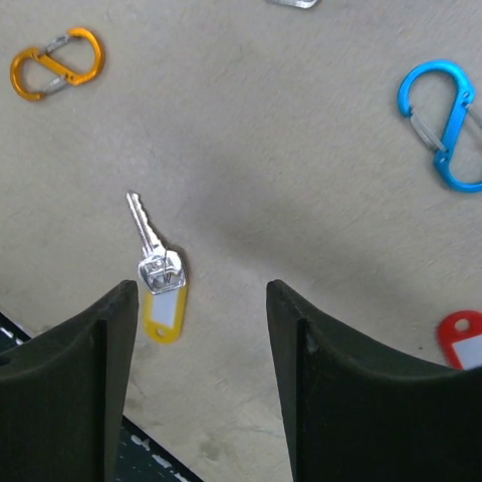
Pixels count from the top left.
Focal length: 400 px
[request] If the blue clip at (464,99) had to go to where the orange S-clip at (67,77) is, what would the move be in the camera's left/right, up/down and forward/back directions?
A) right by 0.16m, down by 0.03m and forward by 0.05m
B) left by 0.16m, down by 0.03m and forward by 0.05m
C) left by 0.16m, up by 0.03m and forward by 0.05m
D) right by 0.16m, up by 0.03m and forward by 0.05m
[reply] C)
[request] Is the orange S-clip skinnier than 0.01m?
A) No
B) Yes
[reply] A)
